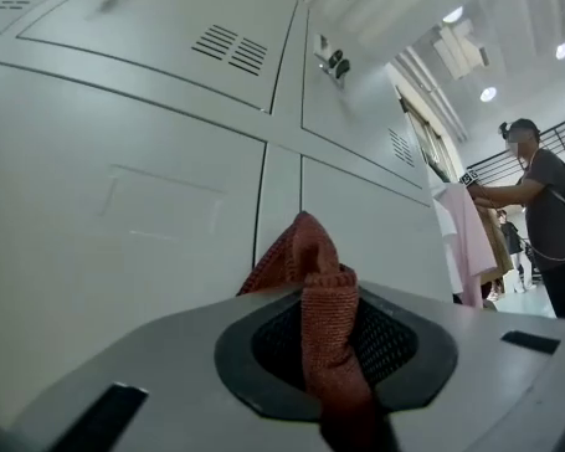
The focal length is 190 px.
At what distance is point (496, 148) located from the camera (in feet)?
8.789

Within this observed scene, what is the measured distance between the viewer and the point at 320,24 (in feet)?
0.797

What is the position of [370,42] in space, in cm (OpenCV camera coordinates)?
(51.5, -118.2, 76.6)

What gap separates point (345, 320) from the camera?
8.5 centimetres

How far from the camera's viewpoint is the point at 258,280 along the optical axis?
0.393 ft

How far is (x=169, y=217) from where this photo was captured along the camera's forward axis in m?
0.095

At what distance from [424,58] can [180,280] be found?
4.901 m

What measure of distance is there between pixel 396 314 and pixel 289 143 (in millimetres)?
135

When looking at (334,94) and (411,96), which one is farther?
(411,96)

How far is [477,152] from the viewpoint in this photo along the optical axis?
3.181 meters

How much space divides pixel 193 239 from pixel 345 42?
0.474 m

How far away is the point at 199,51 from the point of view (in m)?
0.116

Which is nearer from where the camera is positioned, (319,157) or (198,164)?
(198,164)

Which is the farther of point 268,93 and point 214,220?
point 268,93

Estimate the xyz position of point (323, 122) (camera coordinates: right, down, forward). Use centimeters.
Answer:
(3.9, -10.5, 16.8)

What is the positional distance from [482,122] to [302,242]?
257.31 inches

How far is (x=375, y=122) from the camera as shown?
22.8 cm

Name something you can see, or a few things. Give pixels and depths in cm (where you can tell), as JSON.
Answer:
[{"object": "pale locker door", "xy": [111, 200]}, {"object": "cloth", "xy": [325, 303], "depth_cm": 8.5}]
